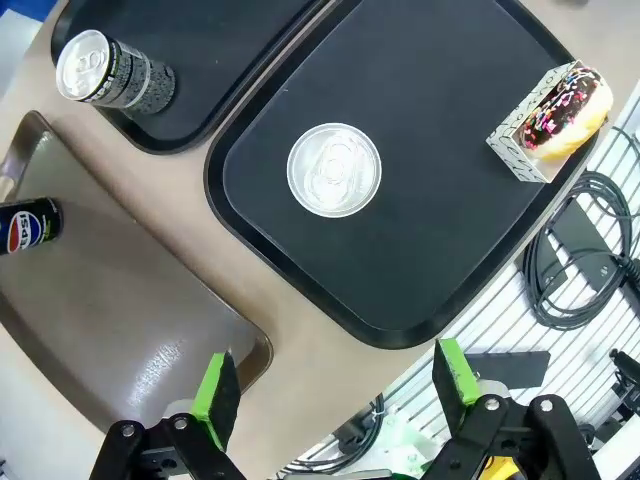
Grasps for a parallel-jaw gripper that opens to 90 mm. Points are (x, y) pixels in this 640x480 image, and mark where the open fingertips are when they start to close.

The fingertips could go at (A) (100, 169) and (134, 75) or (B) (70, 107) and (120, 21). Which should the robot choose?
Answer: B

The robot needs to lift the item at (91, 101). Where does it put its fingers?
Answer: [[86, 116], [124, 27]]

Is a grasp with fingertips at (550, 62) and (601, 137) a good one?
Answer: Yes

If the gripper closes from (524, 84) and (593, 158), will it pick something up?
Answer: Yes

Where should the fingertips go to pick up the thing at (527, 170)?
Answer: [[534, 75], [595, 150]]

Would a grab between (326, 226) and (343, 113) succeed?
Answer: Yes

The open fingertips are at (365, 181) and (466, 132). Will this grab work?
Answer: No

